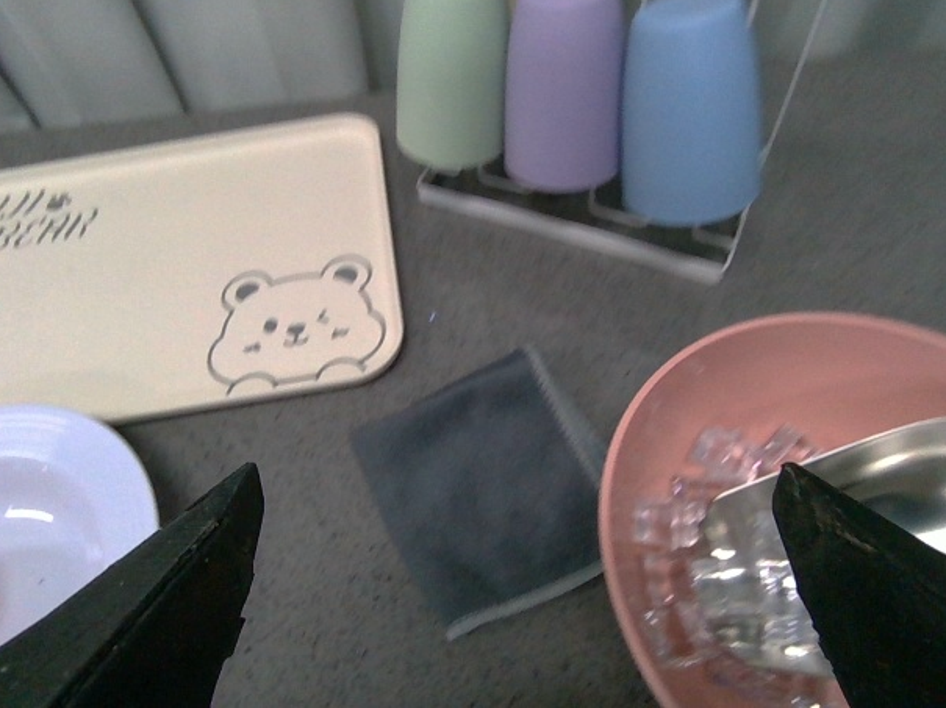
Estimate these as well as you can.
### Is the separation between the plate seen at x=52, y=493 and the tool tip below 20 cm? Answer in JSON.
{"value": false}

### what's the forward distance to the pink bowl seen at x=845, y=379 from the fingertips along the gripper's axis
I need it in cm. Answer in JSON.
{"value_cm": 16.4}

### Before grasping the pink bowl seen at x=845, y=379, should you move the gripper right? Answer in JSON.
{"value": true}

